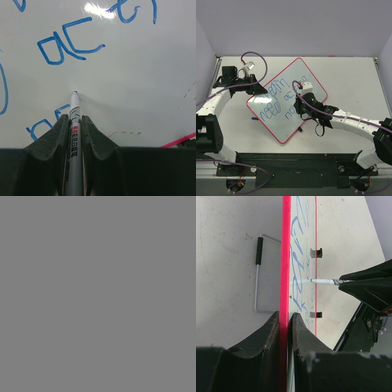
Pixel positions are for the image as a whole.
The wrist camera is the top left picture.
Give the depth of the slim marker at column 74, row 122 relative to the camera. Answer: around 12.9 centimeters
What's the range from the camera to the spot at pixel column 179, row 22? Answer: around 17.2 centimeters
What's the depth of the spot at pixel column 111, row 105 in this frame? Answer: around 19.7 centimeters
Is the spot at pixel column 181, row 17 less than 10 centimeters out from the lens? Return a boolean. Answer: false
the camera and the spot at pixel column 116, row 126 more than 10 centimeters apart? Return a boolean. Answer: true
